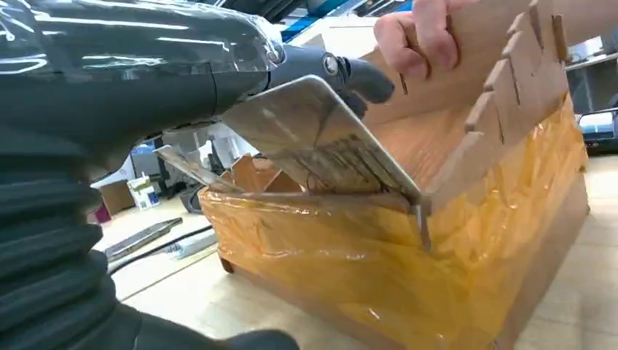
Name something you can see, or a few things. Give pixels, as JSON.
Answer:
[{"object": "box", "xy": [452, 241]}, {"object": "card", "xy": [321, 139]}]

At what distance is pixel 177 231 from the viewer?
51.5cm
